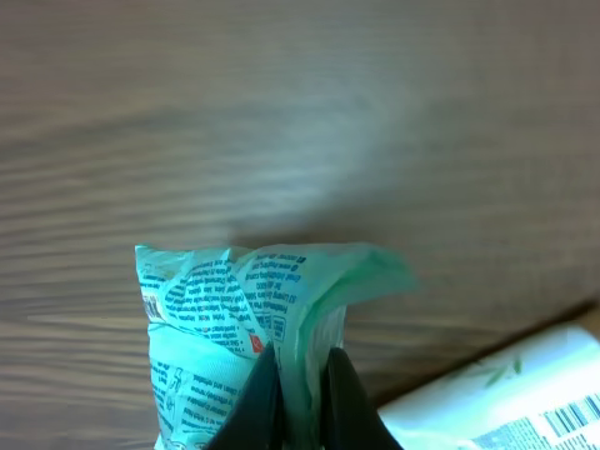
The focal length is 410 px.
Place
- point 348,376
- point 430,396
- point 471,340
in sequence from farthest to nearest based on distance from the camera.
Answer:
1. point 471,340
2. point 430,396
3. point 348,376

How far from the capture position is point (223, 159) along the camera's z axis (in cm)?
22.3

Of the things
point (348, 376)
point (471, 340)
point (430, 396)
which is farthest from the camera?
point (471, 340)

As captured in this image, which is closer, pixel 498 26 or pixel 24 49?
pixel 498 26

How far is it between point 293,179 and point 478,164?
0.10 meters

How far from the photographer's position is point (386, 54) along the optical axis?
213 mm

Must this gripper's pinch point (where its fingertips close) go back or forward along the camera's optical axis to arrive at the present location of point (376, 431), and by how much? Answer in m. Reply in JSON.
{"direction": "back", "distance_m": 0.036}

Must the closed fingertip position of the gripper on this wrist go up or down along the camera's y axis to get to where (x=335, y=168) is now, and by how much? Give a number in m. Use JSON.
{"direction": "up", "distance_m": 0.065}

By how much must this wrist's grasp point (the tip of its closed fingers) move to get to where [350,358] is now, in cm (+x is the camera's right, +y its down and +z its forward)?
(2.7, 3.9, 12.8)

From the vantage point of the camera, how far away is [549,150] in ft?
0.69

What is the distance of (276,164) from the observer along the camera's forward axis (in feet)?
0.72

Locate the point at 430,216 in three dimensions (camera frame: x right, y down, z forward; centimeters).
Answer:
(7.0, -0.4, 21.6)

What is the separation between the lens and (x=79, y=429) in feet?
0.79

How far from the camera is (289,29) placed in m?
0.22

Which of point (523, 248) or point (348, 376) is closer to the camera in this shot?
point (348, 376)

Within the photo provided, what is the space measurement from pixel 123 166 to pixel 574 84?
0.805ft

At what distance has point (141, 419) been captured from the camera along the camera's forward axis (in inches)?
9.28

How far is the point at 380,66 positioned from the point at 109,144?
0.15 meters

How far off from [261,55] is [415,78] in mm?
83

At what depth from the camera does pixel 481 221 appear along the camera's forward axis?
21.4cm

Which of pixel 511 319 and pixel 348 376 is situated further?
pixel 511 319

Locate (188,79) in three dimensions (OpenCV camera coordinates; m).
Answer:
(-0.061, -0.080, 0.222)

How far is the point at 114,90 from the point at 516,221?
23.1 centimetres

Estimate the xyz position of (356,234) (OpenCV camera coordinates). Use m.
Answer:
(0.031, 0.005, 0.219)

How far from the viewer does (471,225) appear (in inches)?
8.43

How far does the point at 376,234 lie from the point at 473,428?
101 mm

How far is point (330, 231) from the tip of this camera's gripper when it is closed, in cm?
13.0
